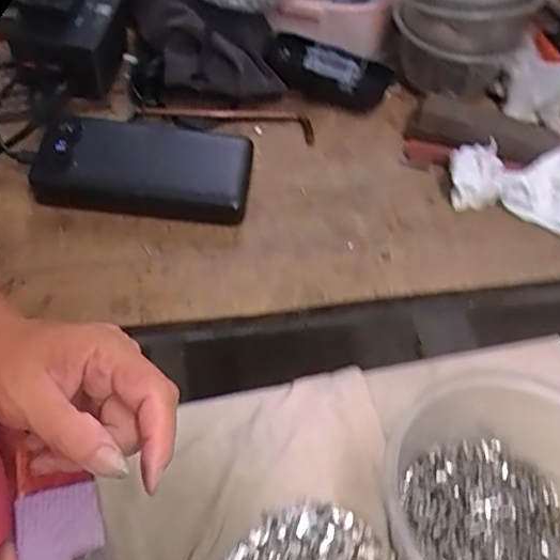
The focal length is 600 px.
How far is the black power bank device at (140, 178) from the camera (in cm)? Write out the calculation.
Endpoints: (34, 156), (250, 182)
True size ≈ 16.3 cm
Apparent size = sqrt((250 - 34)^2 + (182 - 156)^2) = 218 px
Depth = focal length * true size / apparent size = 600 * 16.3 / 218 = 44.9 cm
